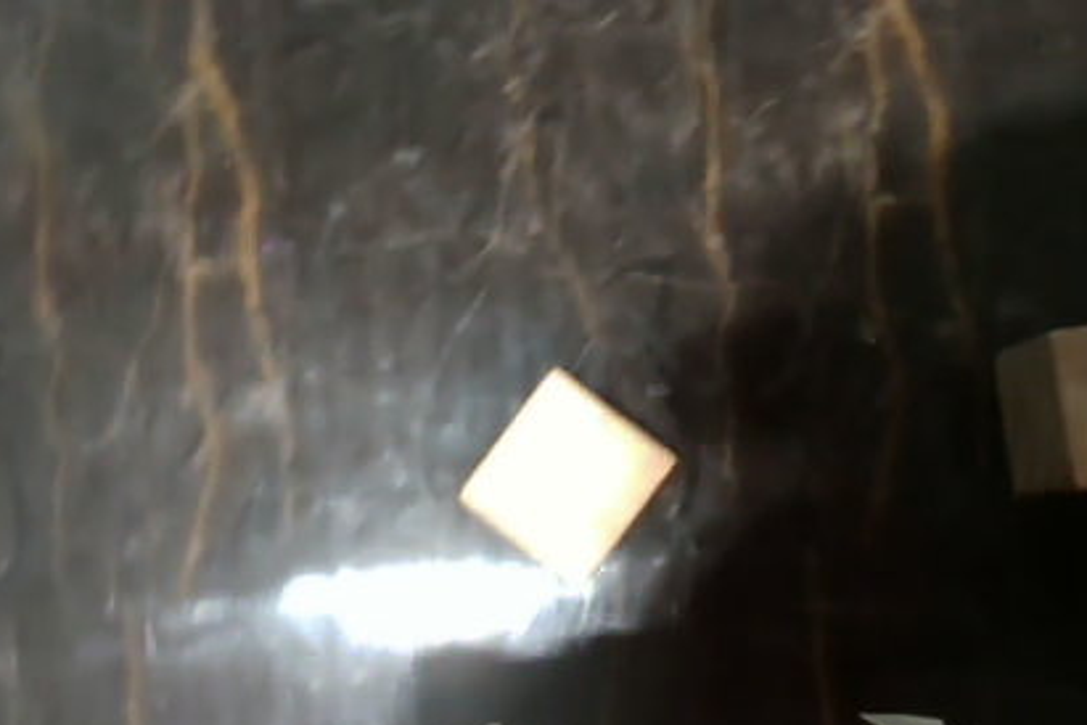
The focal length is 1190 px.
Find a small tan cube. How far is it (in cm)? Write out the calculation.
Position in the image: (572, 472)
Edges: (518, 543), (615, 414)
Size in the image = √((615 - 518)² + (543 - 414)²) = 161 px
Actual size ≈ 3.0 cm
Distance = focal length × actual size / size in the image = 1190 × 3.0 / 161 = 22.2 cm
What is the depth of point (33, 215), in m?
0.27
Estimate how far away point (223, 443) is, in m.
0.26
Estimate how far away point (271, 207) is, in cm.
26.2
